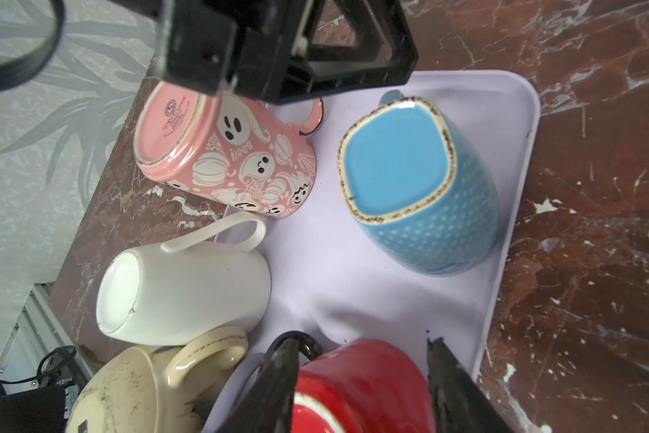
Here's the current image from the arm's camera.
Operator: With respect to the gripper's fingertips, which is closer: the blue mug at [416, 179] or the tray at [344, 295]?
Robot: the blue mug
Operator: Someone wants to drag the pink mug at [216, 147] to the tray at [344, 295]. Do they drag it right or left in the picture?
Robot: right
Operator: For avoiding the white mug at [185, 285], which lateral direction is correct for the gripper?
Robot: right
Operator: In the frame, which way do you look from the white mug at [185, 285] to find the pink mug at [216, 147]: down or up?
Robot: up
